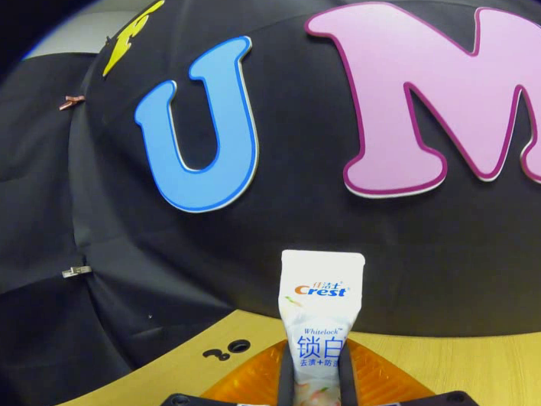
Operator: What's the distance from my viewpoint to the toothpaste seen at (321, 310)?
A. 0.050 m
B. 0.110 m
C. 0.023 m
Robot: B
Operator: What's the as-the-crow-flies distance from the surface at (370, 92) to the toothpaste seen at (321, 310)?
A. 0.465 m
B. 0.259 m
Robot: B
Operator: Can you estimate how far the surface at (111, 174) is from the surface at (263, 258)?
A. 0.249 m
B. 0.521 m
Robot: B
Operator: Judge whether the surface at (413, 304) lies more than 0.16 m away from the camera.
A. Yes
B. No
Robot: A
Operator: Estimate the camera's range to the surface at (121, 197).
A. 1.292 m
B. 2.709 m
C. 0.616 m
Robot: C
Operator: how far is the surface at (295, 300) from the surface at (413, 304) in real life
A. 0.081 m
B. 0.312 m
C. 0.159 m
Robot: B
